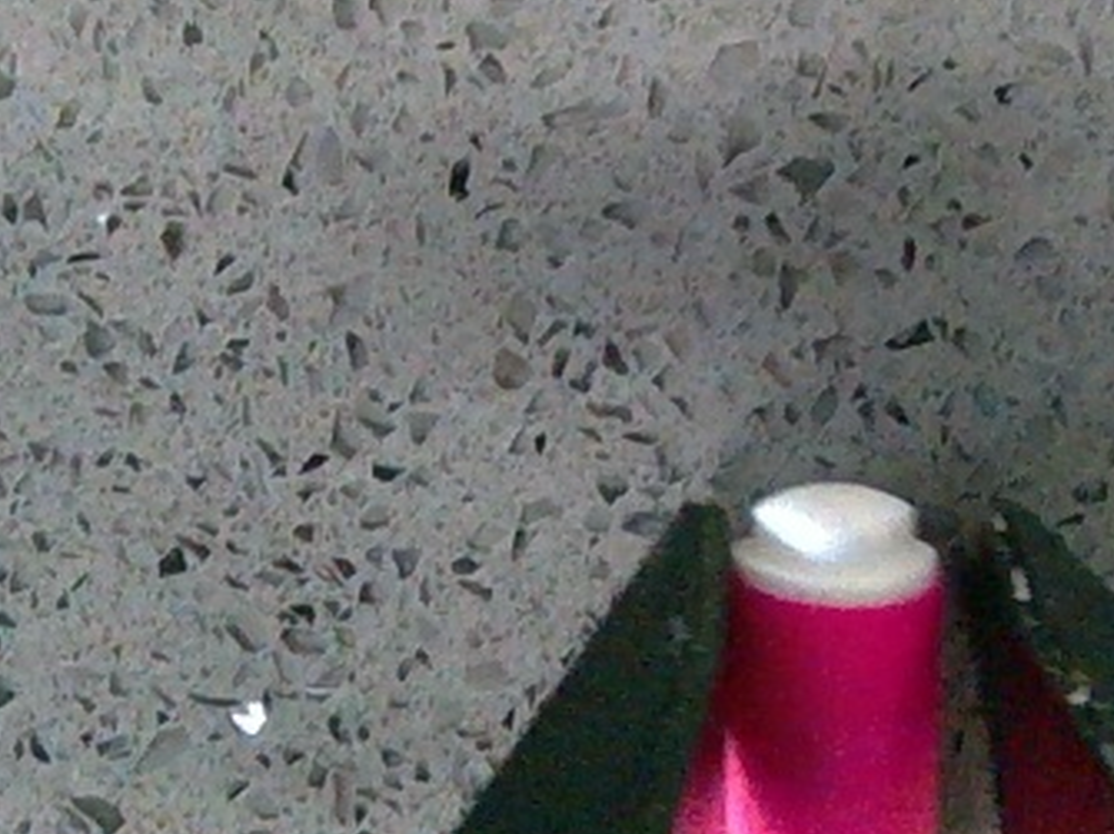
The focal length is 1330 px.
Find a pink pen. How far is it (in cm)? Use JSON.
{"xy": [836, 589], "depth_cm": 8.5}
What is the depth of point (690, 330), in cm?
10.0
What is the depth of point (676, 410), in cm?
10.0
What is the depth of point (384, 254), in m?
0.101
